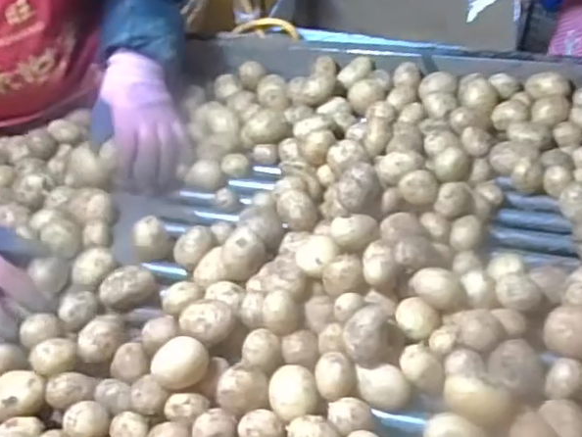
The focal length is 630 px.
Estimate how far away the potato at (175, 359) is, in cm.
57.9
